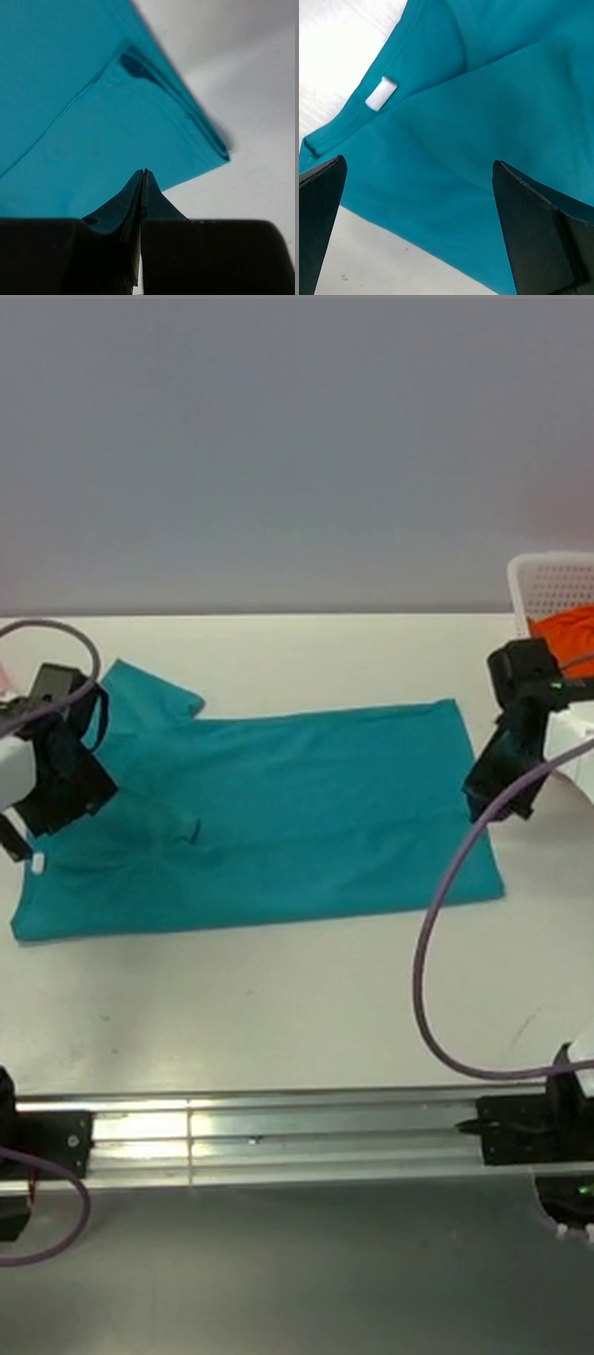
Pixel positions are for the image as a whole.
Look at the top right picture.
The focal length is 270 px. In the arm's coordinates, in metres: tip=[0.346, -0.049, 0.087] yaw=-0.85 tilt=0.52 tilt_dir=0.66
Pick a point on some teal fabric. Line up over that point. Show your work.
Teal fabric: pixel (518, 91)
Spot straight below the gripper: (419, 123)
Gap right in the image ≈ 0.076 m
Gap up in the image ≈ 0.028 m
Image right, in the arm's axes = (cos(yaw), sin(yaw)) = (cos(-0.85), sin(-0.85)) = (0.660, -0.751)
Image up, in the arm's axes = (-sin(yaw), cos(yaw)) = (0.751, 0.660)
Move = gap right * image right + gap up * image up = 0.076 * (0.660, -0.751) + 0.028 * (0.751, 0.660) = (0.071, -0.039) m
Target = tip + move = (0.346, -0.049) + (0.071, -0.039) = (0.417, -0.088) m
Length of the move = sqrt(0.071^2 + (-0.039)^2) = 0.081 m
Lined up before the move (within 0.02 m)? 0.081 >= 0.02, so no
